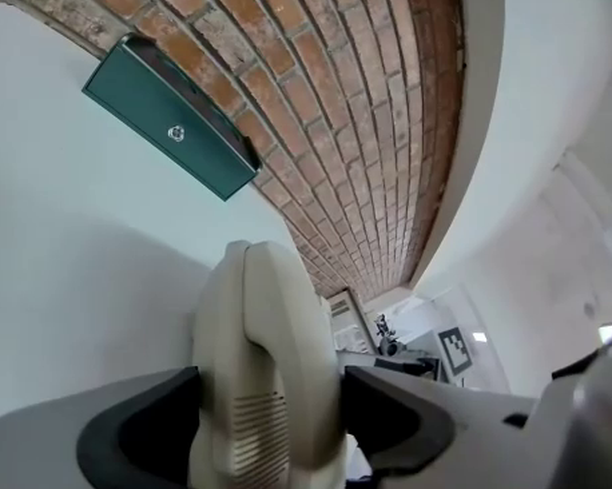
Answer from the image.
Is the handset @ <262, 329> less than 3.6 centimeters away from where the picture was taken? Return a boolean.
False
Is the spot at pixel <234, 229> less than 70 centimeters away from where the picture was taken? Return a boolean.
True
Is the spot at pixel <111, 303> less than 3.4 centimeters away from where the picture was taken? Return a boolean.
False
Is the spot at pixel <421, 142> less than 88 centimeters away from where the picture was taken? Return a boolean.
True
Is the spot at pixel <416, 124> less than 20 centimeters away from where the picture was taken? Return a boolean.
False
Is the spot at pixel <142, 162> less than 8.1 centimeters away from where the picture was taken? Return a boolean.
False
